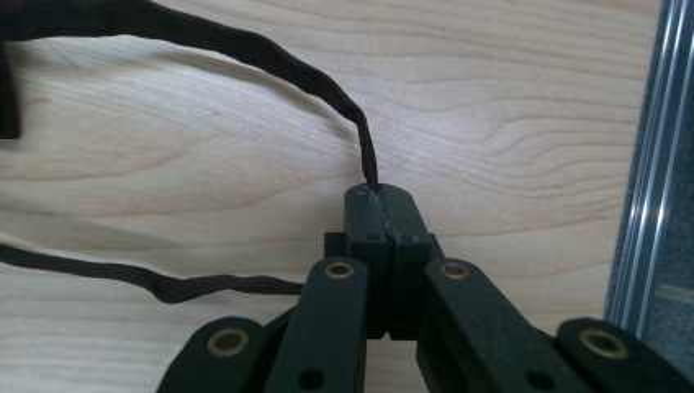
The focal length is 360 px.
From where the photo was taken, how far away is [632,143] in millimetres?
126

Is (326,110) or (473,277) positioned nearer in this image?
(473,277)

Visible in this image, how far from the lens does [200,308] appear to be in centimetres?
11.6

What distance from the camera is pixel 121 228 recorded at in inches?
4.48

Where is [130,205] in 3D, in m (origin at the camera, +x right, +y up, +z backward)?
(-0.070, -0.003, -0.114)

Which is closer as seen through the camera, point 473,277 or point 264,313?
point 473,277

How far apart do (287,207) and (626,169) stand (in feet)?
0.394

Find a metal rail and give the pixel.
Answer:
(650,164)

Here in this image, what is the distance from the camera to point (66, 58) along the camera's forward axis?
112 mm

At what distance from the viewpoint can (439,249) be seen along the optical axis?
0.283 ft

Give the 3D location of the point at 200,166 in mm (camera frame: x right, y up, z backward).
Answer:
(-47, 10, -116)

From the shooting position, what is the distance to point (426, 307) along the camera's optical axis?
0.074m

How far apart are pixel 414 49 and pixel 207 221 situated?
90mm

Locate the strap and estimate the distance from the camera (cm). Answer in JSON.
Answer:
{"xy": [311, 77], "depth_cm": 11.7}

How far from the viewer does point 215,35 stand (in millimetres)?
113

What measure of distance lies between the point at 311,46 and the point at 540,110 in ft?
0.269

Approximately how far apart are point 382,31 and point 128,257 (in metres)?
0.112

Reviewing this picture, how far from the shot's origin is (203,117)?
0.379 ft
